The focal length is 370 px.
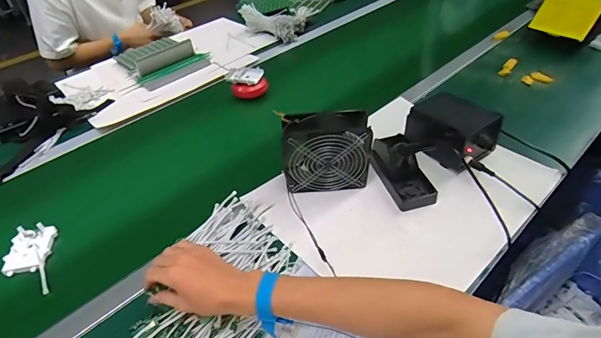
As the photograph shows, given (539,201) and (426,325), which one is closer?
(426,325)

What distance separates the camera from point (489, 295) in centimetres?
68.9

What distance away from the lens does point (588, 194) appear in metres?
1.175

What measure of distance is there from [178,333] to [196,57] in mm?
803

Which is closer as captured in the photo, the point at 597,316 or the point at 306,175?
the point at 306,175

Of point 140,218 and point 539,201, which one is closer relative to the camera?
point 539,201

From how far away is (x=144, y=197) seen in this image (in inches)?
44.44

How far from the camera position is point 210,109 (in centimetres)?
108.6

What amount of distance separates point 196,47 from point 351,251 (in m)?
0.804

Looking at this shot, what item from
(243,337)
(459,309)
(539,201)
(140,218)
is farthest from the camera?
(140,218)

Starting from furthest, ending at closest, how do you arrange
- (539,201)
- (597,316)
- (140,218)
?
(140,218)
(597,316)
(539,201)

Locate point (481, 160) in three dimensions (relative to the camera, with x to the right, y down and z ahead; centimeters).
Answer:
(33.3, -1.6, 67.9)

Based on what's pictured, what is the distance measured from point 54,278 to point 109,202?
23.8cm

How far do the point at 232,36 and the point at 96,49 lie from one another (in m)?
0.460

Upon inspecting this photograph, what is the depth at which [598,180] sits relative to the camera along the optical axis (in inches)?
45.41

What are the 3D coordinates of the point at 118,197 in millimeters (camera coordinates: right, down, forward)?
(-535, 85, 1095)

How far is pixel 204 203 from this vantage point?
119.7 centimetres

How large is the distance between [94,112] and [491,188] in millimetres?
904

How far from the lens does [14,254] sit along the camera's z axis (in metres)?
0.619

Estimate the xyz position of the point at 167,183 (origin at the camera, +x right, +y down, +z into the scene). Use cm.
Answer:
(-41.0, 4.4, 114.6)

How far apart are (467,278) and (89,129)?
2.803 feet

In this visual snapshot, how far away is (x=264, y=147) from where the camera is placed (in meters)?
1.137

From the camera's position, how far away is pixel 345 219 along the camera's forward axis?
2.226ft
